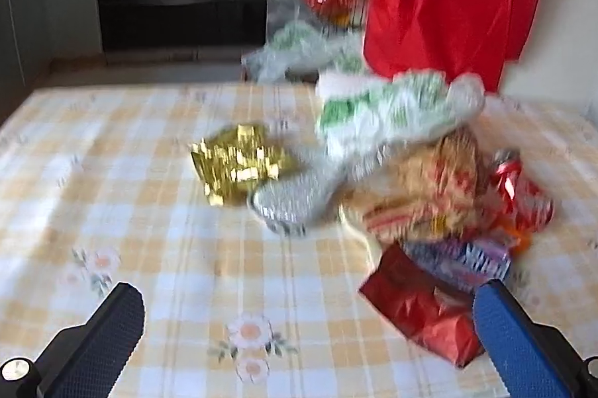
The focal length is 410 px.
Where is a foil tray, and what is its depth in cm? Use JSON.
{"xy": [295, 201], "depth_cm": 45.9}
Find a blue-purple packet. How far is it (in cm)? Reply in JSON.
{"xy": [461, 257], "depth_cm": 39.6}
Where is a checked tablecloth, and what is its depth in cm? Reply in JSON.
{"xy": [123, 204], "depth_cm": 45.5}
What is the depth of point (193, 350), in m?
0.316
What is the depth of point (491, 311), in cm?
10.0
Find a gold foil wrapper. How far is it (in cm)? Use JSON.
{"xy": [239, 161], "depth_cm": 50.9}
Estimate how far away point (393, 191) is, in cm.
47.1
